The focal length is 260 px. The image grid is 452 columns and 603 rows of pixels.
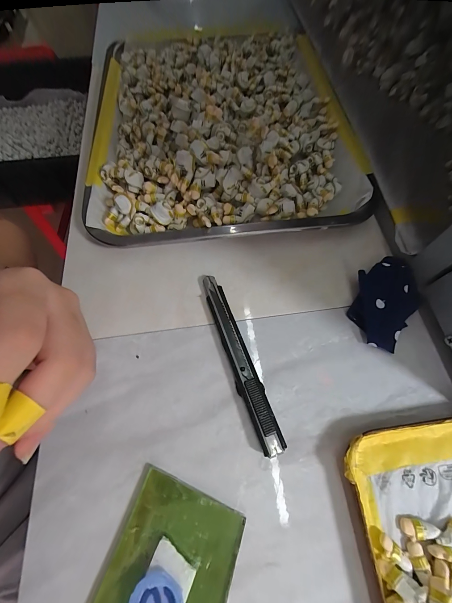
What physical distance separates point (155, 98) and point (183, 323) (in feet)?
0.84

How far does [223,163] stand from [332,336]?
17.8 centimetres

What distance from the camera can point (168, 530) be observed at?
150 mm

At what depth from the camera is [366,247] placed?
0.23 metres

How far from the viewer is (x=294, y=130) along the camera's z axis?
272 millimetres

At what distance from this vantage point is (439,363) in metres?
0.19

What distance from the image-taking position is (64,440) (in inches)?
6.83

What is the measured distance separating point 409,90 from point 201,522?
434mm

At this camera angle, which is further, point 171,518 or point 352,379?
point 352,379

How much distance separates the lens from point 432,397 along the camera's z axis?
181mm

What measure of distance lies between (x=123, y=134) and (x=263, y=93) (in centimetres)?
16.7

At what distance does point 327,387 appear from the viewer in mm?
185

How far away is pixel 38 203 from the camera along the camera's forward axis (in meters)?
0.54

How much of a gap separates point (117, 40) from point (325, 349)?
457 millimetres

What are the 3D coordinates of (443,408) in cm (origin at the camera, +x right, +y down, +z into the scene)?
(14.7, 7.3, 17.7)

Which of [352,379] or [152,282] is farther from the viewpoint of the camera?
[152,282]

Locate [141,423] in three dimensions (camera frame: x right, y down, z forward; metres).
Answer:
(-0.057, 0.082, 0.177)

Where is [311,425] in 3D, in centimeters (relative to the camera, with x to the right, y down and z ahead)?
(5.7, 8.3, 17.5)

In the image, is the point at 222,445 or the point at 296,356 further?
the point at 296,356

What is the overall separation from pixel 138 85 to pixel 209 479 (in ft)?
1.32

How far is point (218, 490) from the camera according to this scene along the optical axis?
0.16m
